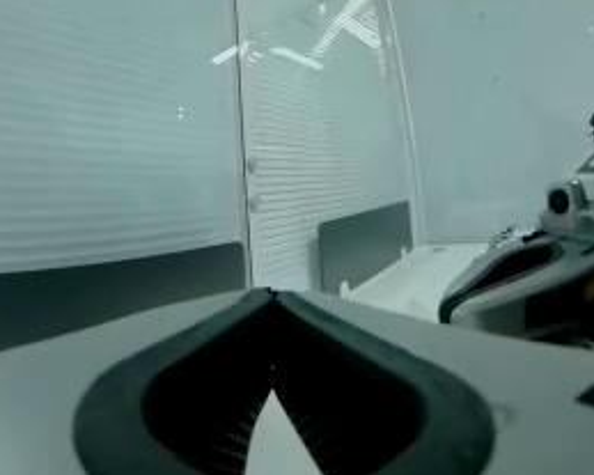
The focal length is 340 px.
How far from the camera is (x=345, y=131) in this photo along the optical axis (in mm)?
1200

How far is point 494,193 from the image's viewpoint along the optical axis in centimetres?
160.8

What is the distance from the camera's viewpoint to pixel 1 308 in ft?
1.324

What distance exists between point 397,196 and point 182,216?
3.821 ft

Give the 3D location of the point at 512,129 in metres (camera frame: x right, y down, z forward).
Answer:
(1.060, -0.458, 1.498)

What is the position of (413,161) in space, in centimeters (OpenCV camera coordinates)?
(62.0, -37.4, 176.2)

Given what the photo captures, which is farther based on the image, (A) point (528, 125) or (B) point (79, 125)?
(A) point (528, 125)

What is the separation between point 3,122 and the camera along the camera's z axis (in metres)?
0.388

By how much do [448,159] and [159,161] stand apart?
151.7 cm

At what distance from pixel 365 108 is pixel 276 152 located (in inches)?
25.21

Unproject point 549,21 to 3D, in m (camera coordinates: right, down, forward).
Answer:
(1.271, -0.934, 1.264)

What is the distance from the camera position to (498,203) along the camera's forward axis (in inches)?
63.17

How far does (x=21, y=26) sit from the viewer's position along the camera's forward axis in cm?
37.3

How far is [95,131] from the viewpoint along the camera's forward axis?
1.669 feet

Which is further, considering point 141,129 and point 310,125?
point 310,125

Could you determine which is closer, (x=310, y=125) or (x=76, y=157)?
(x=76, y=157)

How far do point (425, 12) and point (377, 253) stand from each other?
1346 millimetres

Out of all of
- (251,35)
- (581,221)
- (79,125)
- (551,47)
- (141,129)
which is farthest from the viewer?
(551,47)

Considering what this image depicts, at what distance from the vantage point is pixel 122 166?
56.0 centimetres

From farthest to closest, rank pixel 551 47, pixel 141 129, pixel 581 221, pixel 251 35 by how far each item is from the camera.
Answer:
pixel 551 47
pixel 251 35
pixel 141 129
pixel 581 221

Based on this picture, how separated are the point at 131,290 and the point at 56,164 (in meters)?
0.243

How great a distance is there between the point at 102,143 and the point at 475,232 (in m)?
1.697

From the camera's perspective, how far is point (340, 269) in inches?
44.10
